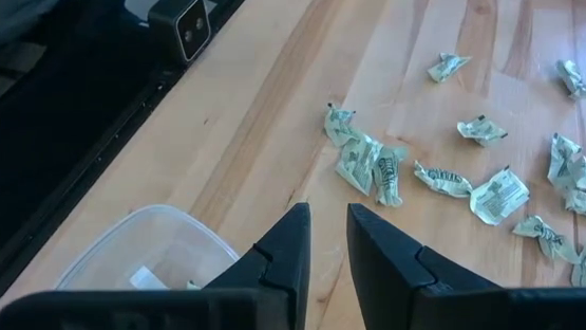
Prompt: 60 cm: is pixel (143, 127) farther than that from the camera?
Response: No

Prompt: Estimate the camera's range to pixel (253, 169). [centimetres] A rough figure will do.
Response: 27 cm

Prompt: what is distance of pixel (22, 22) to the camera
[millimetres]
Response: 494 mm

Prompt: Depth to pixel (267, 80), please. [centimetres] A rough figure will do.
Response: 32 cm

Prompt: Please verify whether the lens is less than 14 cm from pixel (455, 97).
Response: No

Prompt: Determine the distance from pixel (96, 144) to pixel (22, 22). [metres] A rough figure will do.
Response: 0.37 m

